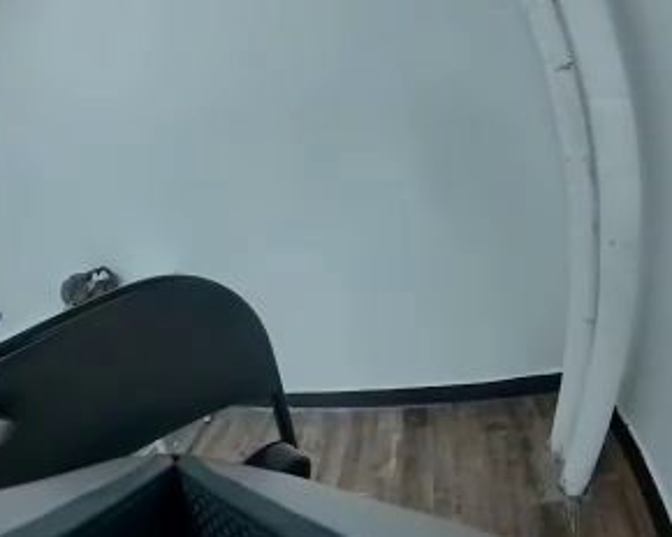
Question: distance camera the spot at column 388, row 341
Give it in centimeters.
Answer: 145.6

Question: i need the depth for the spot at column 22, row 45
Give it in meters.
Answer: 1.125

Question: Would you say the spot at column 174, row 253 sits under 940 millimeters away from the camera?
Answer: nope

